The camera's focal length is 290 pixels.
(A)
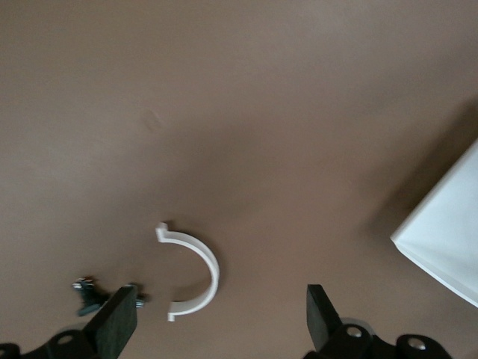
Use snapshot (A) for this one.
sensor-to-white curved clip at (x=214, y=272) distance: 49.5 cm
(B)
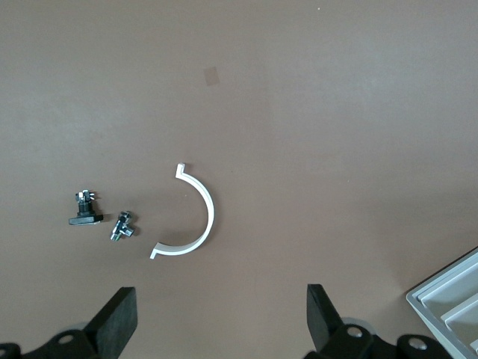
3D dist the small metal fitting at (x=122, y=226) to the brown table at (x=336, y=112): 45.4 cm
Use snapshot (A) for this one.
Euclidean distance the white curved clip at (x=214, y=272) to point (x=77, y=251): 24.7 cm
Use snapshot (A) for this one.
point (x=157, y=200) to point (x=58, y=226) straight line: 18.7 cm
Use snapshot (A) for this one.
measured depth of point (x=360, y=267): 50.4 cm
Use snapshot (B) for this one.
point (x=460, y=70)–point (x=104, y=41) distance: 62.7 cm
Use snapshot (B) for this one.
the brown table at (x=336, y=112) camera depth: 52.0 cm
